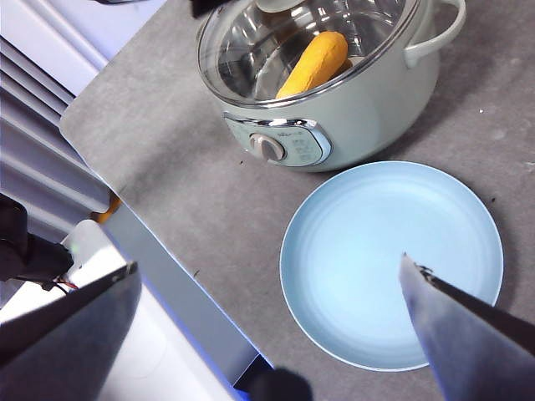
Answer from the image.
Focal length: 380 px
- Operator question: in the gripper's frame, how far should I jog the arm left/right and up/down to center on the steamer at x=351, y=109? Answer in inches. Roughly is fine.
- The gripper should go 3 inches to the right and 1 inch up.
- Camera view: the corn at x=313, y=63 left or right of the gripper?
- I'd say right.
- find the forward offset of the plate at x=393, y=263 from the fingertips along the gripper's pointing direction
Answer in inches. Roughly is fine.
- 8 inches from the fingertips.
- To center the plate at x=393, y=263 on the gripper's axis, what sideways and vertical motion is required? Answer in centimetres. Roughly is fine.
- The in-plane displacement from the gripper axis to the plate at x=393, y=263 amounts to 11 centimetres to the right and 11 centimetres down.
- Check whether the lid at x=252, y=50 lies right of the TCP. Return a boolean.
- False
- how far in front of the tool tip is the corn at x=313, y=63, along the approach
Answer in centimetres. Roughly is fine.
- That'd be 33 centimetres.
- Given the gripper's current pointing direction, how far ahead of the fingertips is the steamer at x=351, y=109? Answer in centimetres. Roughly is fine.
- Still 23 centimetres.
